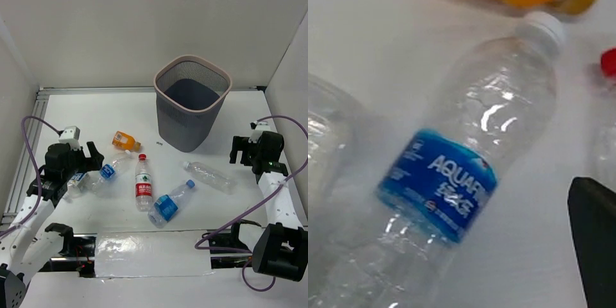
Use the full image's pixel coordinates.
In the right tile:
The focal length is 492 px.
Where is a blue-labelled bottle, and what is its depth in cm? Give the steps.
Position in the image: (453, 186)
Endpoints: (395, 161), (478, 213)
Apparent size = sqrt((478 - 395)^2 + (213 - 161)^2) = 98 px
Physical size: about 5.1 cm
Depth = focal length * physical size / apparent size = 492 * 5.1 / 98 = 25.6 cm
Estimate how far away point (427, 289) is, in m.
0.288
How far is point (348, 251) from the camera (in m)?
0.283
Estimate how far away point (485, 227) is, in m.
0.311
